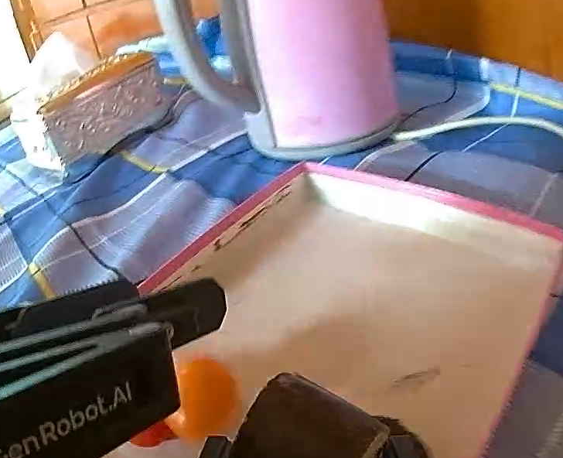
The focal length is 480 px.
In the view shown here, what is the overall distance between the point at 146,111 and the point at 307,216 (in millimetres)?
323

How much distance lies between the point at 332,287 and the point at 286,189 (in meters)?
0.089

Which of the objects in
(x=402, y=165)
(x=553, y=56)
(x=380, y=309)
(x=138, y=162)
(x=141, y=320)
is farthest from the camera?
(x=138, y=162)

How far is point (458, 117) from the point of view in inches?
17.09

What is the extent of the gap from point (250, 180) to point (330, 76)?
4.25 inches

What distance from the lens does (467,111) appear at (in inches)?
17.56

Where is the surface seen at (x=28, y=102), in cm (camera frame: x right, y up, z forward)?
(-29.7, 16.2, 49.7)

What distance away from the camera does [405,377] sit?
0.207 m

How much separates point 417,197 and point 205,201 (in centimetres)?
17.2

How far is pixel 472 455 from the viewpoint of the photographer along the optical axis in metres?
0.143

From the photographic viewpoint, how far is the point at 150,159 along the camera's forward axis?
490 millimetres

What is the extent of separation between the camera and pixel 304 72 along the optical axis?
14.34 inches

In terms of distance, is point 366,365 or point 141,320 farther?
point 366,365

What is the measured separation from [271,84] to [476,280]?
8.81 inches

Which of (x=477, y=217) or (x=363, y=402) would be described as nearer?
(x=363, y=402)

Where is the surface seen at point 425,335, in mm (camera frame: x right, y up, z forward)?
(72, -52, 225)

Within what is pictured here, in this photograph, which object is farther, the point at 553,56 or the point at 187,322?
the point at 553,56

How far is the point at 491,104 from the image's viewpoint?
0.454m

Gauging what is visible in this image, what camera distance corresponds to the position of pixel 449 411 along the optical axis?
0.615ft

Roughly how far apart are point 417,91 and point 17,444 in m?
0.507

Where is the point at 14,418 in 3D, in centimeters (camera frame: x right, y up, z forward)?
(-4.3, -2.7, 6.2)

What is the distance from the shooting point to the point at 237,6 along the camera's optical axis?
34.2 cm

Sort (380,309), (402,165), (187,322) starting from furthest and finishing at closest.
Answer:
(402,165) > (380,309) > (187,322)
